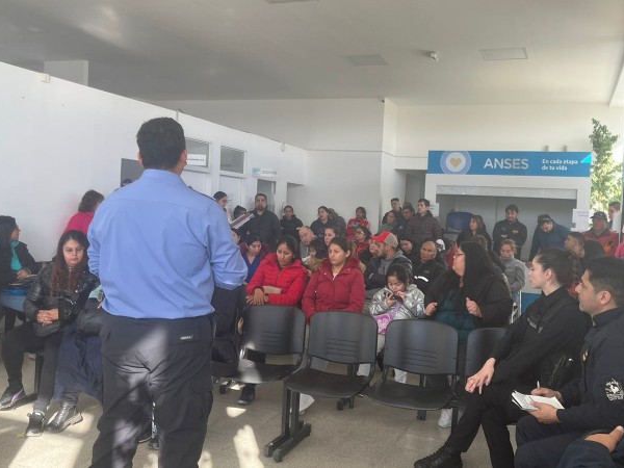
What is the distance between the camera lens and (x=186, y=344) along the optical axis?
2076 mm

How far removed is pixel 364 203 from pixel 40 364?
9410mm

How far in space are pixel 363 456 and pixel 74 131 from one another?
17.3ft

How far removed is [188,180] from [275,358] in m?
4.33

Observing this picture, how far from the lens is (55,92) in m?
6.49

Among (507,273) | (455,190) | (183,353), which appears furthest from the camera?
(455,190)

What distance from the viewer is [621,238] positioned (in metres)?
6.63

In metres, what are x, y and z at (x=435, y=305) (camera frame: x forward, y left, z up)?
(4.05, -0.91, -0.52)

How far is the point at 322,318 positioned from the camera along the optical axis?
372cm

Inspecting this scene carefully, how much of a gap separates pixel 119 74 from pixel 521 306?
9048 millimetres

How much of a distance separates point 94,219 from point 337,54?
784 centimetres

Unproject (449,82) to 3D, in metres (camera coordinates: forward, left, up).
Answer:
(10.72, -2.69, 2.95)

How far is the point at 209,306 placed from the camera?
218 cm

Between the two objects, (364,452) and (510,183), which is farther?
(510,183)

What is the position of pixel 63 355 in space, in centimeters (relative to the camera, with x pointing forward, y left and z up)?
(374, 162, -79)

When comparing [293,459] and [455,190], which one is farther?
[455,190]

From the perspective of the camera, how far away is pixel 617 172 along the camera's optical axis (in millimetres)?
10752

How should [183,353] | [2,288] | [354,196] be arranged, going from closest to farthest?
[183,353] < [2,288] < [354,196]

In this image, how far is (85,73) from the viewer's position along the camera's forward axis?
10.6m

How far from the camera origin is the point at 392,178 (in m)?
13.4

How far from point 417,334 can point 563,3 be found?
524cm

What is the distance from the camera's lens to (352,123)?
12.8 m

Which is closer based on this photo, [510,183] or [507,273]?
[507,273]
